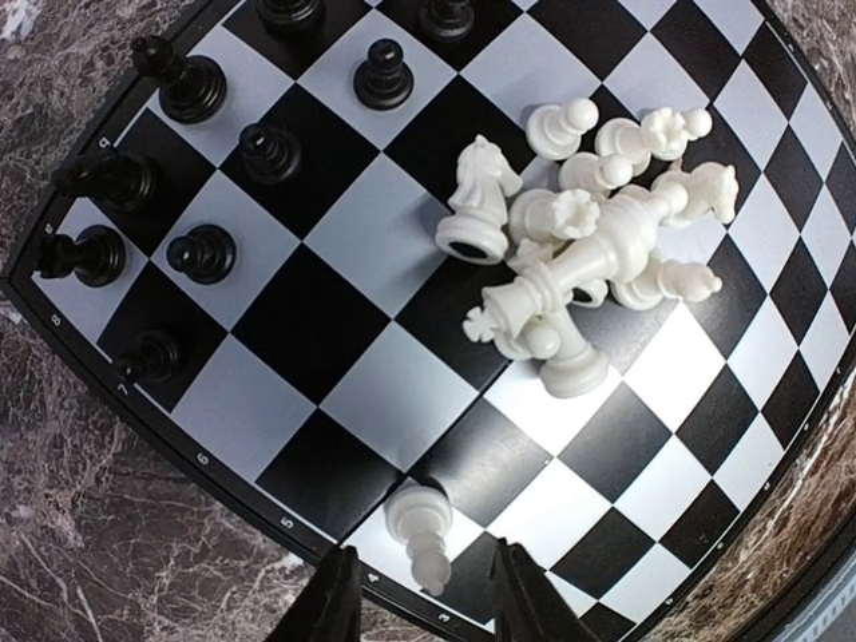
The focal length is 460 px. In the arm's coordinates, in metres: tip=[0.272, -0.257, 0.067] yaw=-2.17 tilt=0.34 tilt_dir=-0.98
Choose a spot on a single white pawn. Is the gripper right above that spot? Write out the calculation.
Single white pawn: at (421, 537)
Spot straight below the gripper: (422, 546)
Gap right in the picture: about 0.001 m
Gap up in the picture: about -0.001 m
Picture right, in the arm's axes = (cos(yaw), sin(yaw)) = (cos(-2.17), sin(-2.17)) = (-0.564, -0.826)
Picture up, in the arm's axes = (-sin(yaw), cos(yaw)) = (0.826, -0.564)
Move = gap right * picture right + gap up * picture up = 0.001 * (-0.564, -0.826) + (-0.001) * (0.826, -0.564) = (-0.001, 0.000) m
New position = tip + move = (0.272, -0.257) + (-0.001, 0.000) = (0.271, -0.257) m
Distance to move = sqrt((-0.001)^2 + 0.000^2) = 0.001 m
Lined up (within 0.02 m)? 0.001 < 0.02, so yes
